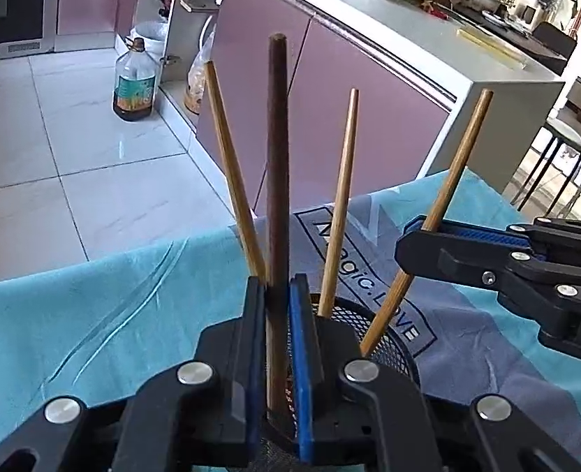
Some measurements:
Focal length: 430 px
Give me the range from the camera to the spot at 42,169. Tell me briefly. Seen from the camera, the spot at 42,169 lies at a depth of 129.4 cm.
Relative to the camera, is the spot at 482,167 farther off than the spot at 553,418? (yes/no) Yes
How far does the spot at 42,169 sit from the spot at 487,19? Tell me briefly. The spot at 487,19 and the spot at 42,169 are 209.9 cm apart.
